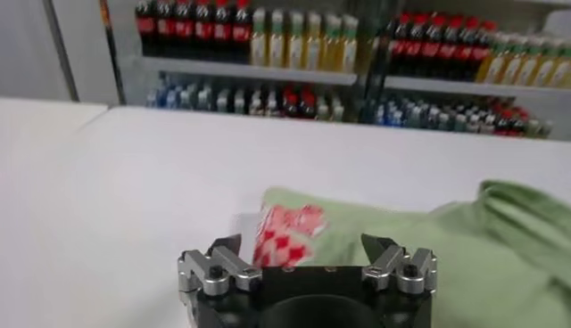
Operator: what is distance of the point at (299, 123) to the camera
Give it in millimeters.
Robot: Roughly 528mm.
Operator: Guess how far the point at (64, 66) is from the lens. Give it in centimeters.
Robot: Roughly 169.9cm.
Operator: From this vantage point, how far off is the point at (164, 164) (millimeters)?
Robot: Roughly 389mm.
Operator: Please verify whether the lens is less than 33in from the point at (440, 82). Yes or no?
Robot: No.
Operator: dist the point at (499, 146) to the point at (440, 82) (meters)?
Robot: Roughly 0.781m.
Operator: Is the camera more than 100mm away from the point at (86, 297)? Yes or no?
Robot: Yes.
